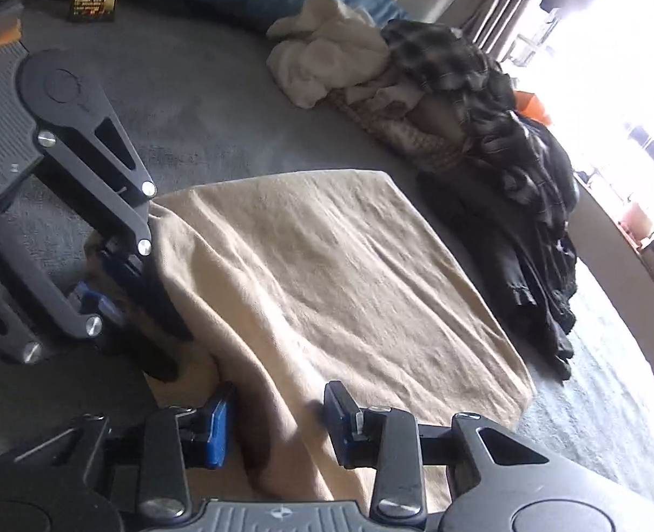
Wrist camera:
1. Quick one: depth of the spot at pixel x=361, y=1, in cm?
It's 78.1 centimeters away.
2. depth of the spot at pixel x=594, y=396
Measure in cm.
The spot at pixel x=594, y=396 sits about 43.2 centimeters away.
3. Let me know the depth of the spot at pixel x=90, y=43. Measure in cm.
I'd say 38.9 centimeters.
